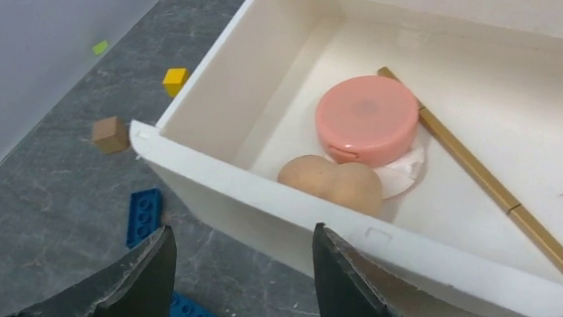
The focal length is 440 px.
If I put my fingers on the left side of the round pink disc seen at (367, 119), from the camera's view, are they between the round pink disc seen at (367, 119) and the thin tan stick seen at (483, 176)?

no

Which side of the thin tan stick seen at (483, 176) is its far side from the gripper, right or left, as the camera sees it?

right

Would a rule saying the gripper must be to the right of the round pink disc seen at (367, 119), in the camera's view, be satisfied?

no

